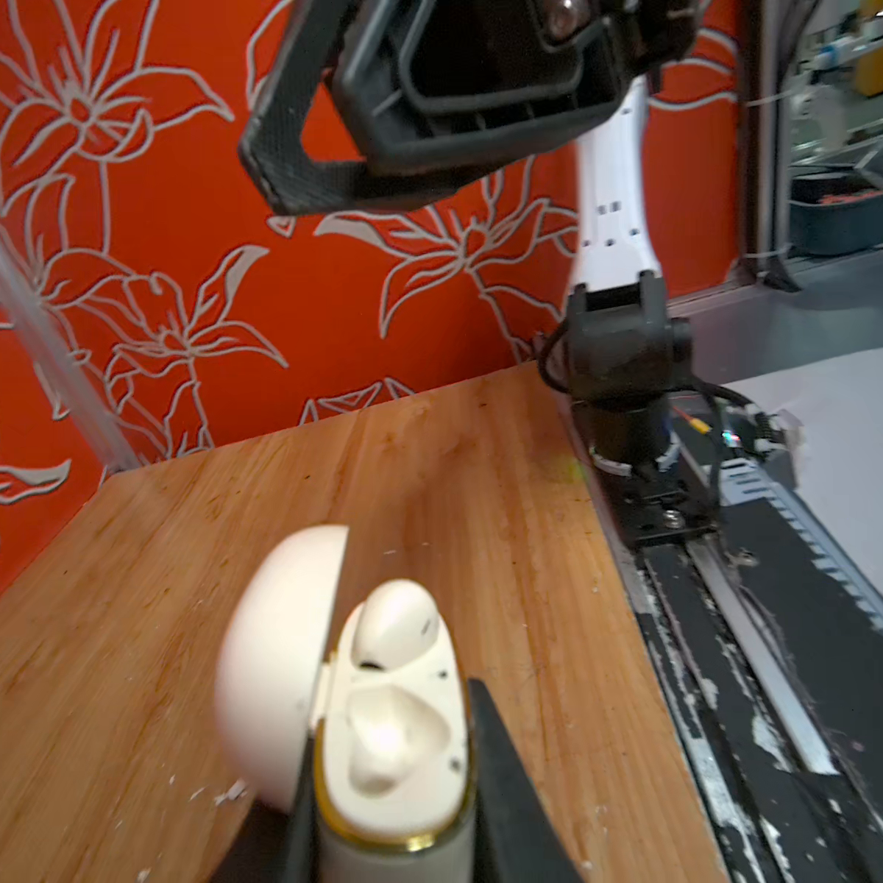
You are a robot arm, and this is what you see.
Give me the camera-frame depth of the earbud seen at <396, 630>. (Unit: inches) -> The depth is 3.3 in.
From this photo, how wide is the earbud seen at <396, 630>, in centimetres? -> 1.4 cm, roughly.
